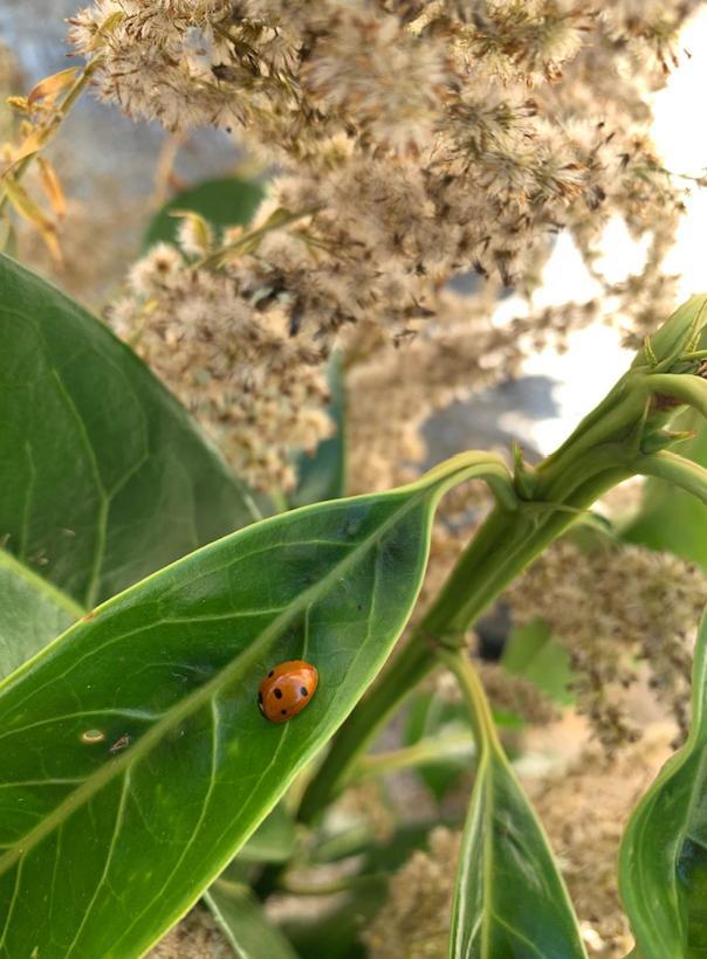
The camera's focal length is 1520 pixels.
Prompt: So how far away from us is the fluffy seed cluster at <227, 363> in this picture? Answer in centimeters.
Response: 20.2 centimeters

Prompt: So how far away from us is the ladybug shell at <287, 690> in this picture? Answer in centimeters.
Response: 16.9 centimeters

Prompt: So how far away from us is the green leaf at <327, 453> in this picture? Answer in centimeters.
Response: 26.6 centimeters

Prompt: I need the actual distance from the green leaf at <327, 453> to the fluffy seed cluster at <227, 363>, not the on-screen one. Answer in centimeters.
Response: 6.6 centimeters

